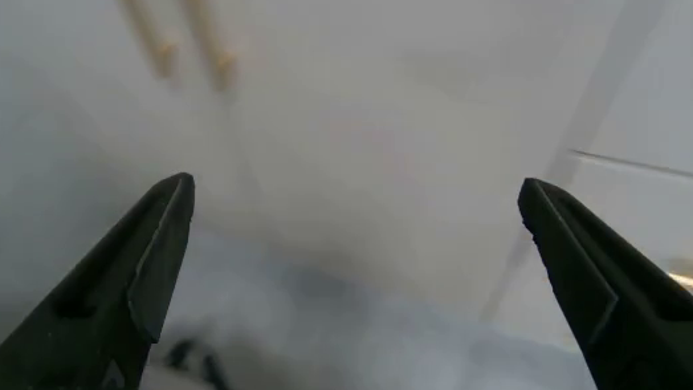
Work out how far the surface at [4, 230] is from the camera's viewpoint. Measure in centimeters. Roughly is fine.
80cm

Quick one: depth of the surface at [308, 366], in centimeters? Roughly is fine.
86cm

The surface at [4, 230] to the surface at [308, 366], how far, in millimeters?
644mm

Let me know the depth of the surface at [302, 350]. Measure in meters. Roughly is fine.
0.87m

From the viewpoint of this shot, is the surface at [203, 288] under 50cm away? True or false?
False

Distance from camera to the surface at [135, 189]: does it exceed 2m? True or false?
False

